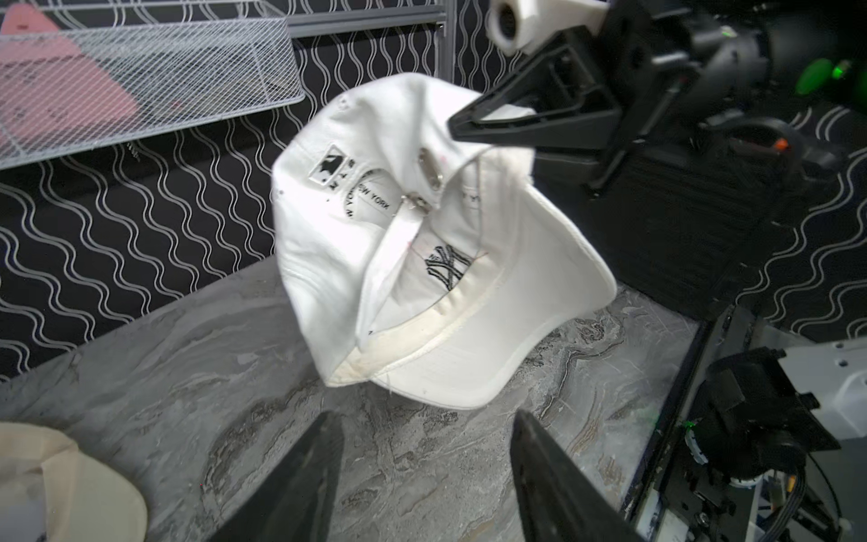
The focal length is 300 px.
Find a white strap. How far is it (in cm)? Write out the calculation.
Pixel: (384, 268)
Opposite edges: (355, 328), (415, 201)
Apparent size = sqrt((415 - 355)**2 + (328 - 201)**2) = 140 px
True size ~ 9.2 cm
Distance = focal length * true size / apparent size = 300 * 9.2 / 140 = 19.7 cm
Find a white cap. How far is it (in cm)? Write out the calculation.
Pixel: (435, 264)
Opposite edges: (327, 105), (504, 385)
Apparent size = sqrt((504 - 327)**2 + (385 - 105)**2) = 331 px
True size ~ 24.3 cm
Distance = focal length * true size / apparent size = 300 * 24.3 / 331 = 22.0 cm
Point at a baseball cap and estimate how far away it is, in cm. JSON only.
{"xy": [67, 499], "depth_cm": 32.6}
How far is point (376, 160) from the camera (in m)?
0.23
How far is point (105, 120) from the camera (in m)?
0.34
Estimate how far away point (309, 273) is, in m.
0.23
